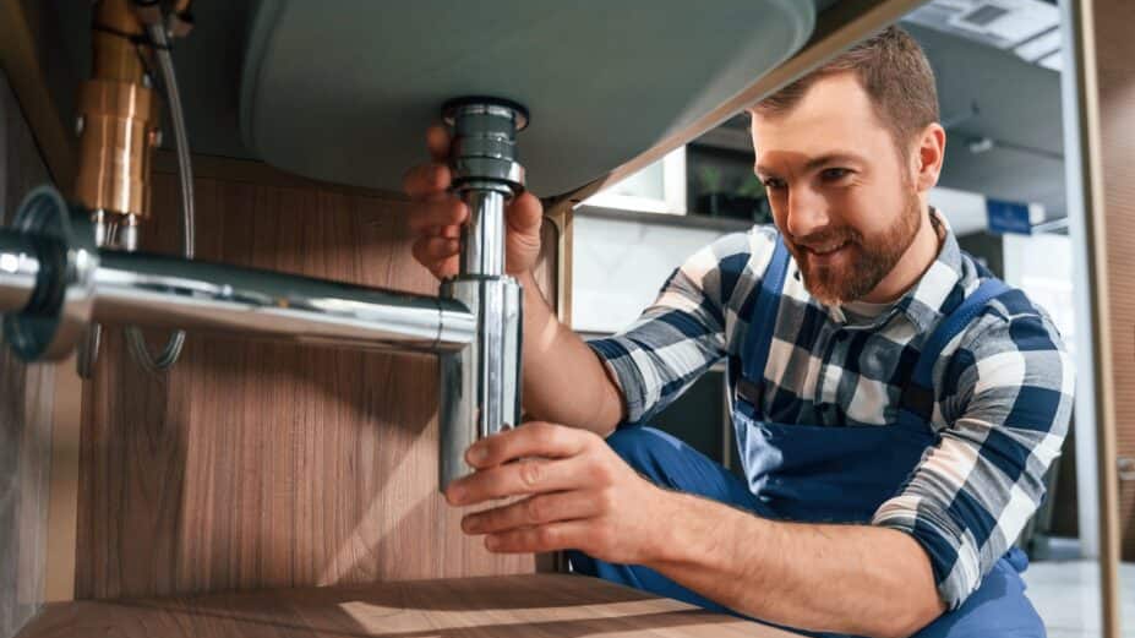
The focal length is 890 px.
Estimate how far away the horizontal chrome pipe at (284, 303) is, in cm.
35.0
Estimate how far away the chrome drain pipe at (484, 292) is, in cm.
48.0
